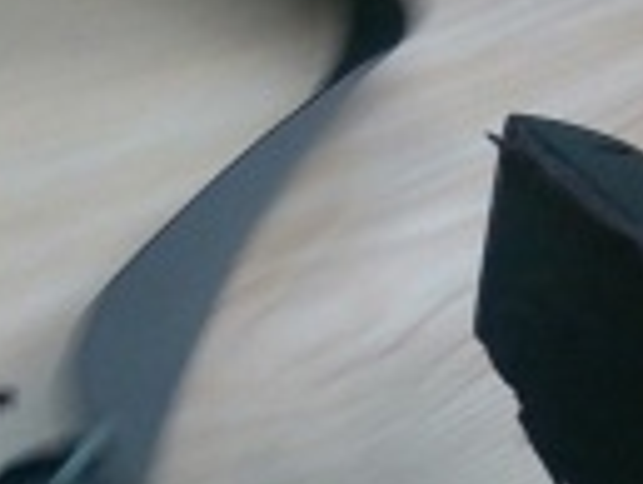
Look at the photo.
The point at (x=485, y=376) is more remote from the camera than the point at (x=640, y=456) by 10.2 cm.
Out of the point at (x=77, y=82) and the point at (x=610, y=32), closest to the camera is the point at (x=77, y=82).
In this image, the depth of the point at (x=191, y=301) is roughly 17.7 cm.
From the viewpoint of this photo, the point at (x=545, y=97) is 23.3 cm away.
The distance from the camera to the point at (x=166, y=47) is 22.7 cm.
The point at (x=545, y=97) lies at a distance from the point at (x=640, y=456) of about 15.6 cm.
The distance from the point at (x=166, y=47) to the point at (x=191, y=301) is 7.2 cm.
